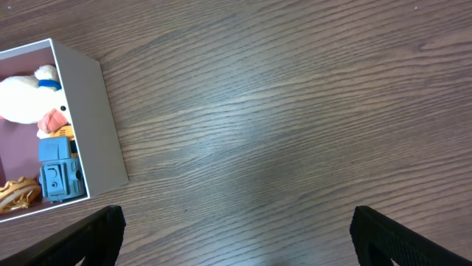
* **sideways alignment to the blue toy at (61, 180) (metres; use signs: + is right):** -0.213
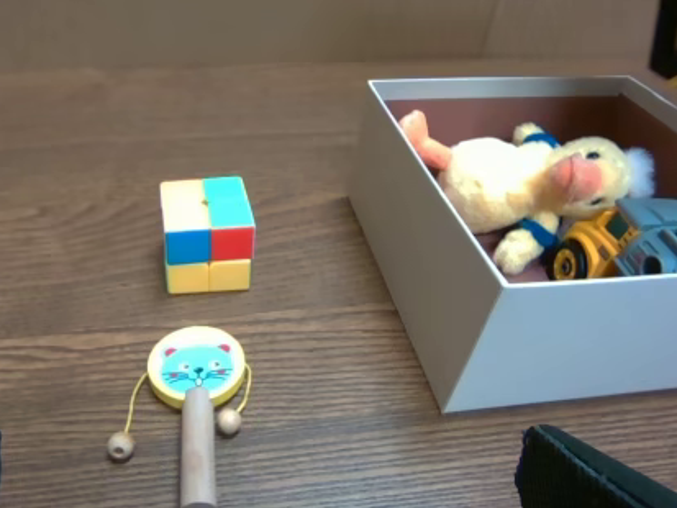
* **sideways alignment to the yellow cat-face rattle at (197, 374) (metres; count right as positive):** -0.031
